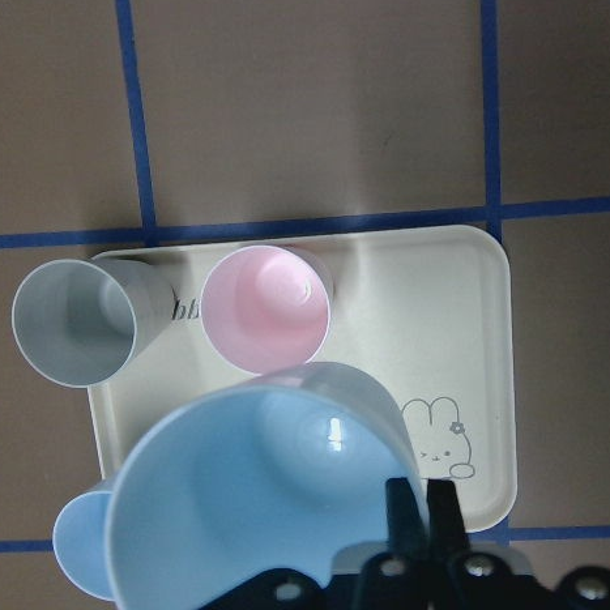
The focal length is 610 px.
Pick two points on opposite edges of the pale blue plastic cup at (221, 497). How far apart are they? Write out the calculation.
Real size ~ 8.0 cm
Opposite edges: (106, 526), (412, 450)
Size in the image = sqrt((412 - 106)**2 + (526 - 450)**2) = 315 px
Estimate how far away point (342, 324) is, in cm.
42.7
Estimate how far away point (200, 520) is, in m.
0.186
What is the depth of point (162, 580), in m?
0.164
